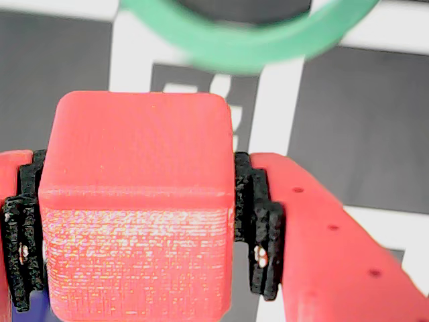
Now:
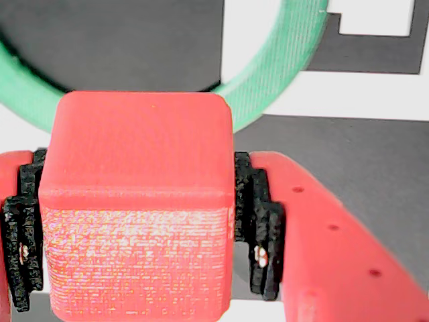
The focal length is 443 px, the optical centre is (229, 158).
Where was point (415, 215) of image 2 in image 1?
[405, 179]
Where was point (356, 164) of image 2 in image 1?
[365, 138]
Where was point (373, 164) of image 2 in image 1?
[376, 139]
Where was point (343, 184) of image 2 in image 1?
[355, 153]
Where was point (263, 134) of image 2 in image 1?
[302, 113]
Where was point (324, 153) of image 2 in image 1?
[343, 129]
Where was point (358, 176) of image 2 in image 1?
[365, 147]
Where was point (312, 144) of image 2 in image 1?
[335, 122]
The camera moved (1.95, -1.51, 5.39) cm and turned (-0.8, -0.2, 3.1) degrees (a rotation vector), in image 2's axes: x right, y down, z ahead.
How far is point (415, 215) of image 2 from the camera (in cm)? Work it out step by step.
Same point in image 1: (405, 179)
Lens distortion: too large to triangulate
Depth ≈ 13.2 cm
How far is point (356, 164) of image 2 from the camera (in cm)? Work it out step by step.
Same point in image 1: (365, 138)
Lens distortion: small
With the camera's turn undone = (365, 138) rotated by (0.8, 0.2, -3.1) degrees = (365, 124)
Disparity in y = 124 − 164 = -40 px
Pixels from centre = 124 − 158 = -34 px
Depth = (focal length × move down − pixels from centre × move ahead) / disparity = (443 × (-1.51) − (-34) × 5.39) / (-40) = (-668.93 − (-183.26)) / (-40) = -485.67 / (-40) = 12.1 cm
